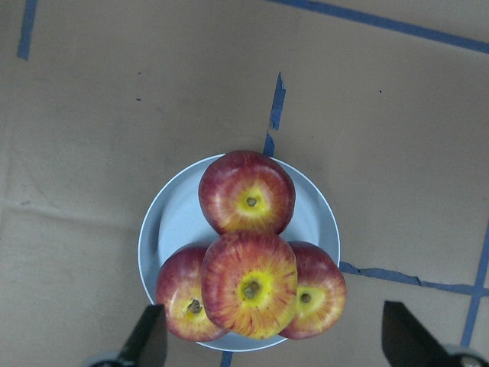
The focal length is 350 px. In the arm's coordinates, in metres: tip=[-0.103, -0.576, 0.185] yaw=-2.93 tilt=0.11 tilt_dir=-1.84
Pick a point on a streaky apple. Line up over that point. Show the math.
Streaky apple: pixel (247, 193)
Where the gripper would land: (262, 281)
Offset right in the picture ≈ -0.006 m
Offset up in the picture ≈ 0.051 m
Picture right, in the arm's axes = (cos(yaw), sin(yaw)) = (cos(-2.93), sin(-2.93)) = (-0.978, -0.210)
Picture up, in the arm's axes = (-sin(yaw), cos(yaw)) = (0.210, -0.978)
Move = offset right * picture right + offset up * picture up = -0.006 * (-0.978, -0.210) + 0.051 * (0.210, -0.978) = (0.017, -0.049) m
New position = tip + move = (-0.103, -0.576) + (0.017, -0.049) = (-0.086, -0.625) m
Distance to move = sqrt(0.017^2 + (-0.049)^2) = 0.052 m
Already lined up (within 0.02 m)? 0.052 >= 0.02, so no
